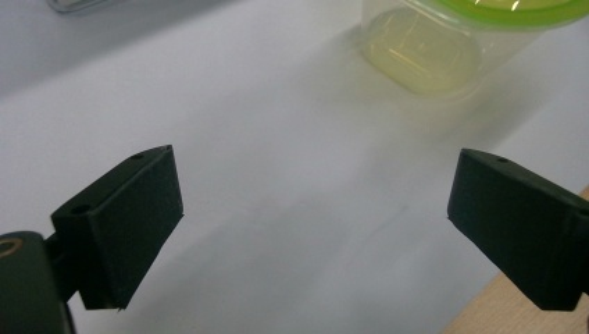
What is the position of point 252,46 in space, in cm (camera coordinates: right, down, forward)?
(-2.5, -7.1, 17.8)

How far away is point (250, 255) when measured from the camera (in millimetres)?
126

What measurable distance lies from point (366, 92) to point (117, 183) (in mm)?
136

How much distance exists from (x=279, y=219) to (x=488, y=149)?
0.379ft

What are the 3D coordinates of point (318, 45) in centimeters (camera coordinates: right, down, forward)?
(1.5, -7.4, 18.2)

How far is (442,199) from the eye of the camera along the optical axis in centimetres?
14.4

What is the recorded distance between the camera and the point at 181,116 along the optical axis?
154 mm

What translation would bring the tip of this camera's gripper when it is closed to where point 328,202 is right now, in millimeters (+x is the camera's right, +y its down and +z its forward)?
(6, 14, 27)

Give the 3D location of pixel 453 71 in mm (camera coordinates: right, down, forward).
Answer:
(95, -57, 180)

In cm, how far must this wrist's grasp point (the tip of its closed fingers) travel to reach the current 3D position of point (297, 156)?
3.8

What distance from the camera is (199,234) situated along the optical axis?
0.13 m

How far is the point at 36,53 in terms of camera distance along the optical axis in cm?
16.5

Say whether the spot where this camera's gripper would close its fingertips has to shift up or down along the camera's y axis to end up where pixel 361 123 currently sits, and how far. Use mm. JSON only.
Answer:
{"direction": "up", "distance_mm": 25}

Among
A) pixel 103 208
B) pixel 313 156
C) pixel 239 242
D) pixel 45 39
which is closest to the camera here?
pixel 103 208

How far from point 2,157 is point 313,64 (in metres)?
0.16

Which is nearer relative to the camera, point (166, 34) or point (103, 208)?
point (103, 208)

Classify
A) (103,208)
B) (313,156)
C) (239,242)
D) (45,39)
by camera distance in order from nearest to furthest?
(103,208) → (239,242) → (313,156) → (45,39)

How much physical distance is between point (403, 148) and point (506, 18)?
2.66 inches

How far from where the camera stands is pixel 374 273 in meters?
0.13

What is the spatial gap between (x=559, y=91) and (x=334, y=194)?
15.6 centimetres

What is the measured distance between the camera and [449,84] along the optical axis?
0.18m

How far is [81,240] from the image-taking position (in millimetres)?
59

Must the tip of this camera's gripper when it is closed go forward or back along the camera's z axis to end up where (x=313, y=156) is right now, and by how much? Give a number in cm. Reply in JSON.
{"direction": "forward", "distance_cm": 3.7}

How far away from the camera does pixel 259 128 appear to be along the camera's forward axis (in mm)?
153

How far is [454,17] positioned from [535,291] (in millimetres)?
92

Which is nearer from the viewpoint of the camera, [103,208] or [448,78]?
[103,208]

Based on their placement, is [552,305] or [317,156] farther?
[317,156]
